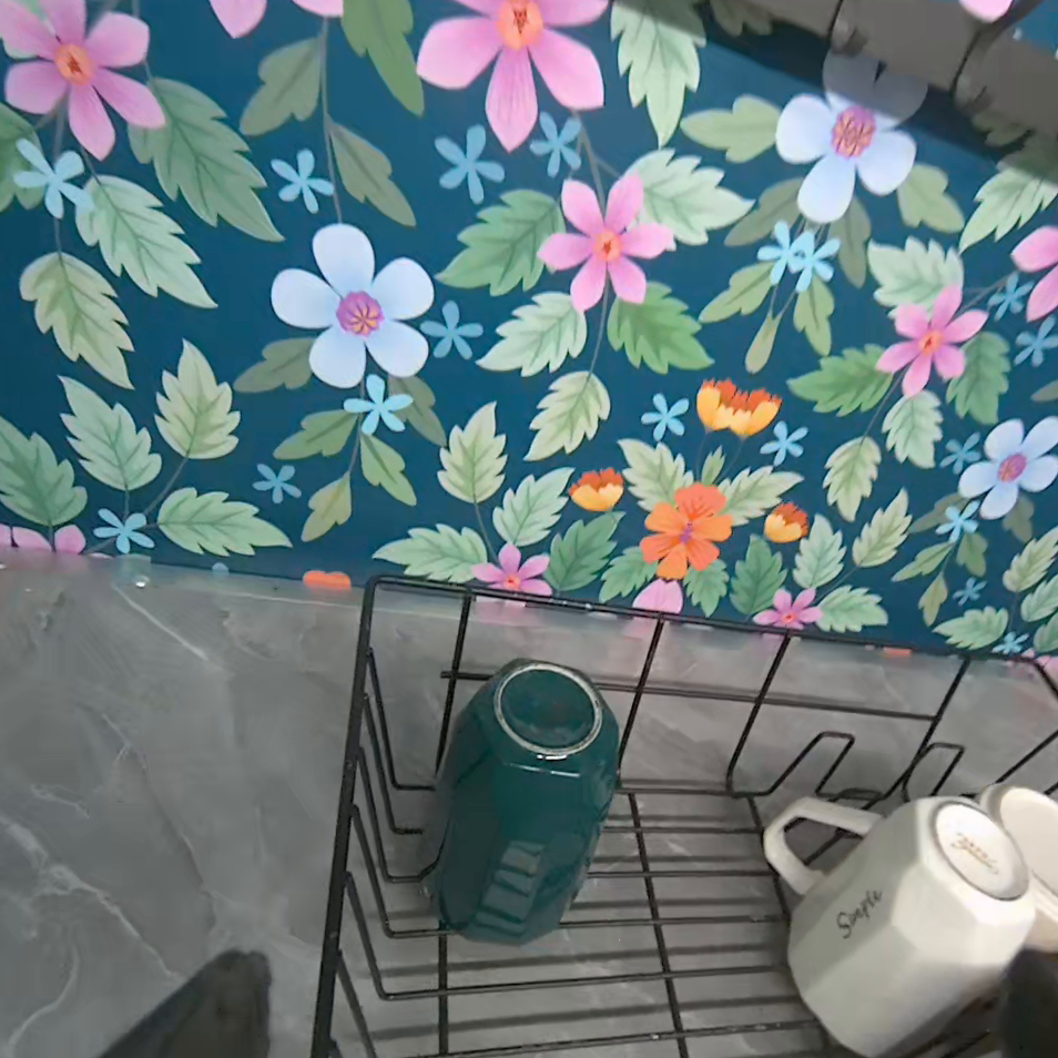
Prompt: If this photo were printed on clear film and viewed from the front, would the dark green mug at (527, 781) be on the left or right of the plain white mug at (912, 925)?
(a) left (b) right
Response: (a)

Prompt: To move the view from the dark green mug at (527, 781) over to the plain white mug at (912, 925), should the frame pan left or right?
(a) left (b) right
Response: (b)

